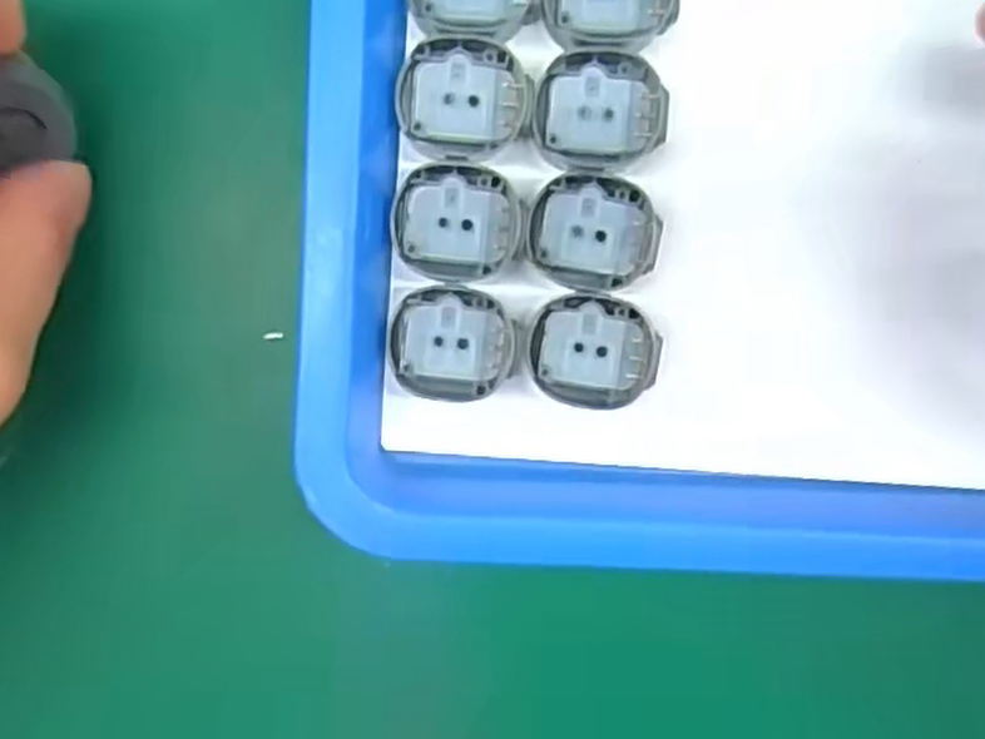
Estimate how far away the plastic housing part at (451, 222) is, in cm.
20.6
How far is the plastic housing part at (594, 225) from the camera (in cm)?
20.7
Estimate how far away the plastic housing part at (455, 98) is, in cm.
20.4
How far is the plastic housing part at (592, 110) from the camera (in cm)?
20.5
